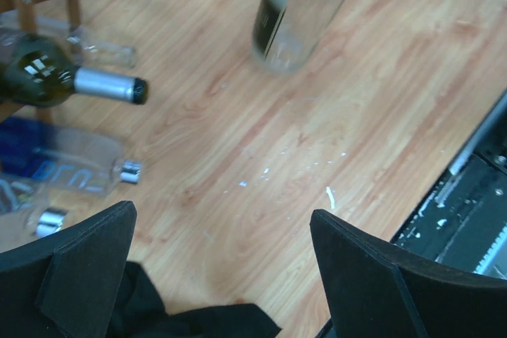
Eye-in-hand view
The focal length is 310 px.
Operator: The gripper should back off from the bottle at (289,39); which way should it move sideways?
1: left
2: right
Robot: 1
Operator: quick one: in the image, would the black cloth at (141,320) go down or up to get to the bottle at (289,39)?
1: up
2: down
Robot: 1
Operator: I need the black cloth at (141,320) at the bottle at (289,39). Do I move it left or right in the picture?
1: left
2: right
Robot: 2
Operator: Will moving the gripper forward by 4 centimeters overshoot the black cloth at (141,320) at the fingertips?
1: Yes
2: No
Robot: 1
